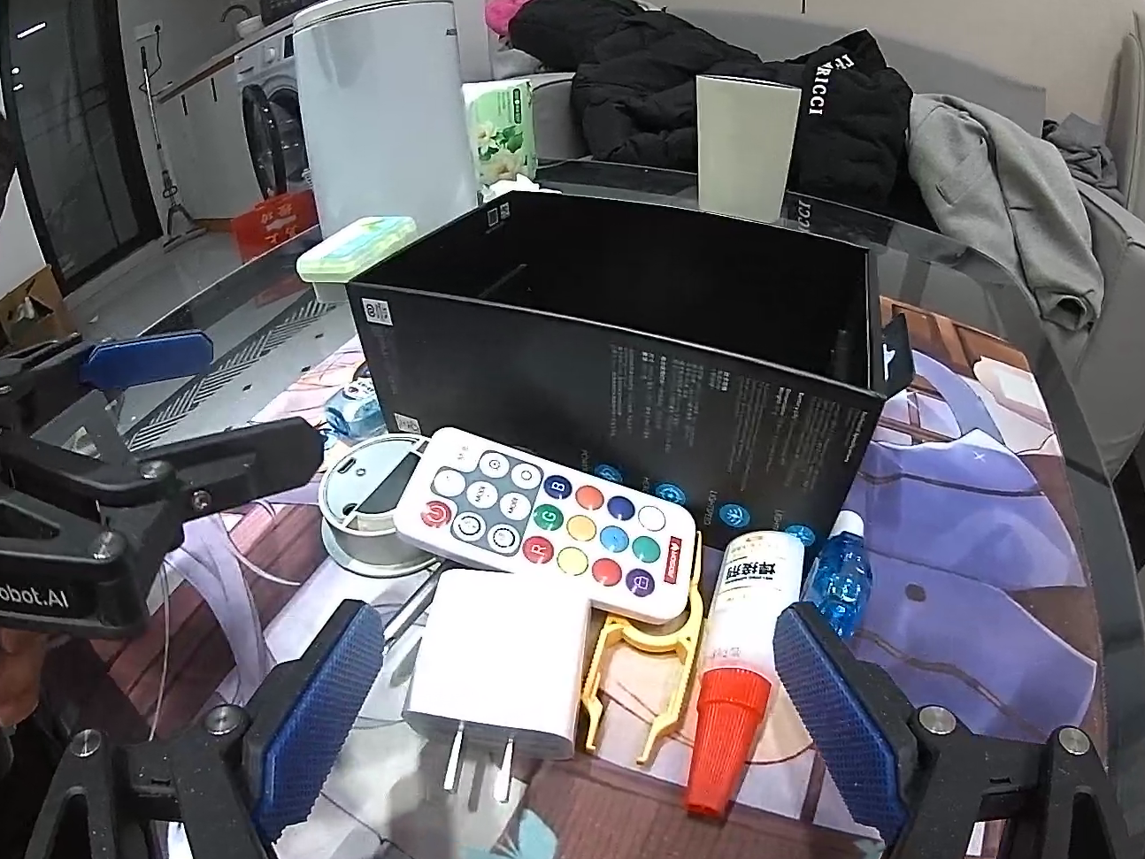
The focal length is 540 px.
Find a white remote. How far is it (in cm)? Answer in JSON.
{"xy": [487, 504], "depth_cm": 15.3}
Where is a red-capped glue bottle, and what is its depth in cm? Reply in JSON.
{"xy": [762, 571], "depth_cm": 14.7}
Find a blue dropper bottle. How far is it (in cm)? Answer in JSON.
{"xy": [841, 584], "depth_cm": 13.0}
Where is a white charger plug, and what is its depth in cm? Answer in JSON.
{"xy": [501, 660], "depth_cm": 12.2}
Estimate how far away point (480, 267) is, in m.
0.241
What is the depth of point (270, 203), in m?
1.206
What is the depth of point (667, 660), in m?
0.149
